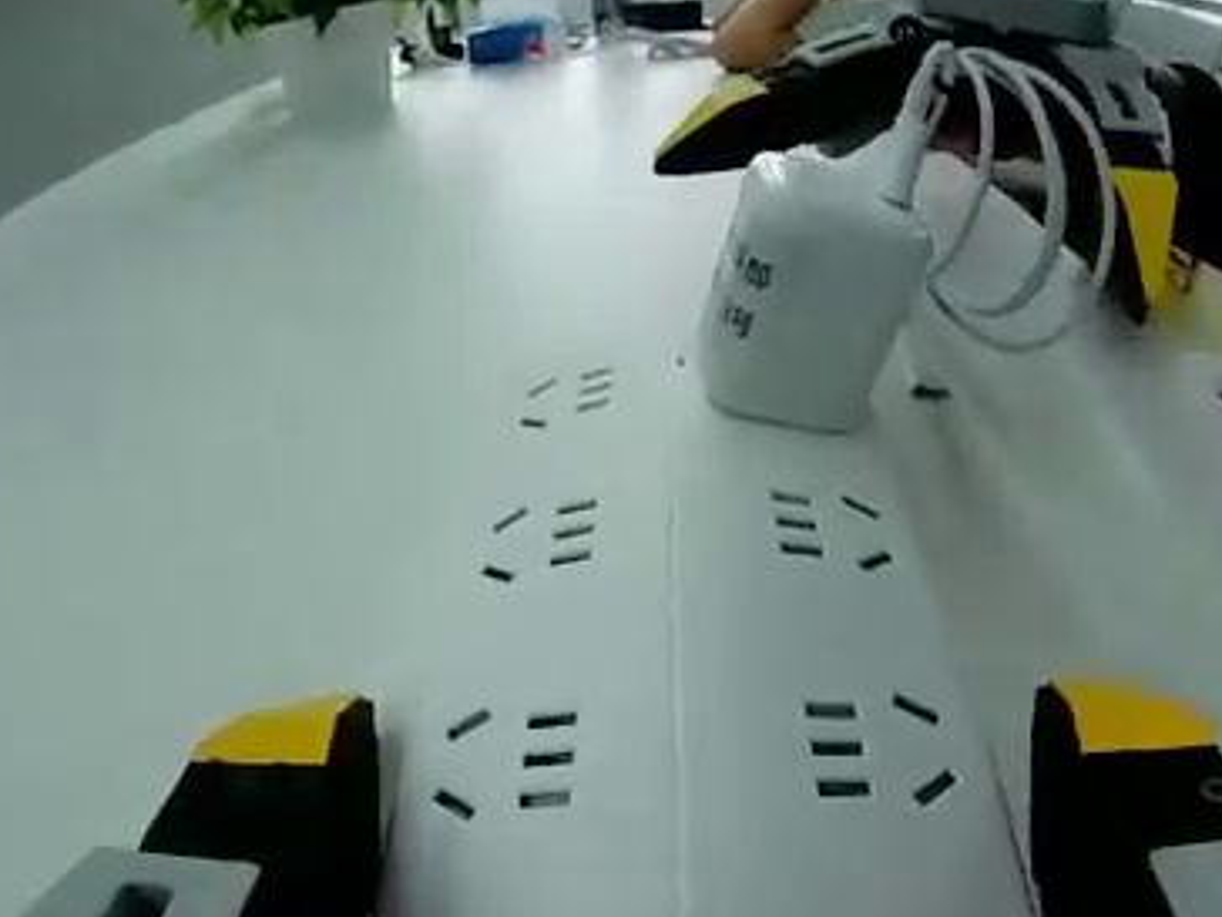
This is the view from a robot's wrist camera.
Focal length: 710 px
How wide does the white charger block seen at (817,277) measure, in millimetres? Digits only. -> 38
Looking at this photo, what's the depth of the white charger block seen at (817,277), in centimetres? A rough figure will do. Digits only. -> 13
